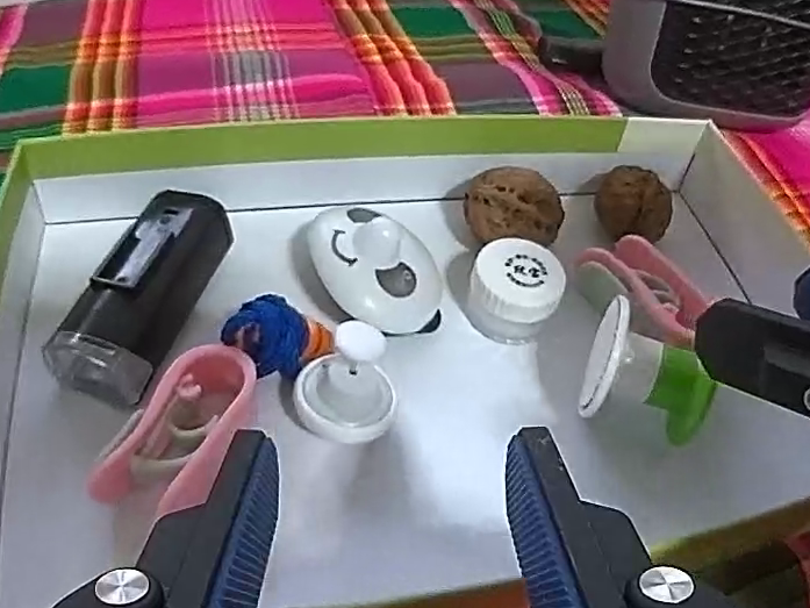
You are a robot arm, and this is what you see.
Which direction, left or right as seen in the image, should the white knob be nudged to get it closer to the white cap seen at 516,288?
right
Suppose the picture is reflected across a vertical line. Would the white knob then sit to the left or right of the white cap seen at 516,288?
right
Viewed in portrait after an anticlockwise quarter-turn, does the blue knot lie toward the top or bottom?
bottom
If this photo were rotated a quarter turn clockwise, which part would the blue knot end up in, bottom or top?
top
